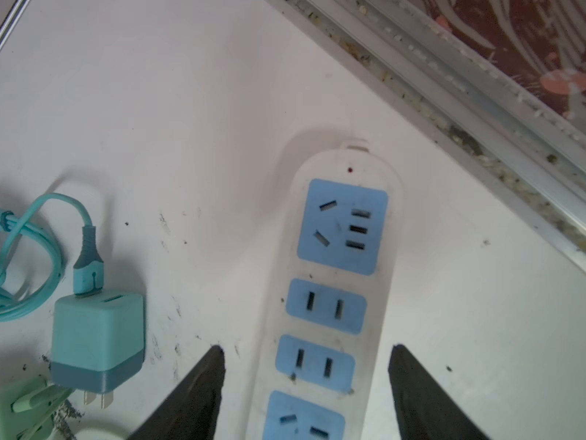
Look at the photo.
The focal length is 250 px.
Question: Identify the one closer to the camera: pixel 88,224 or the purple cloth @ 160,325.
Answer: This image doesn't seem to have a purple cloth in it.

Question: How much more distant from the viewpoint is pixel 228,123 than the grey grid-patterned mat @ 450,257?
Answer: I don't see any grey grid-patterned mat in this image.

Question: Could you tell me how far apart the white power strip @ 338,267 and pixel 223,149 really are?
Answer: 10 cm

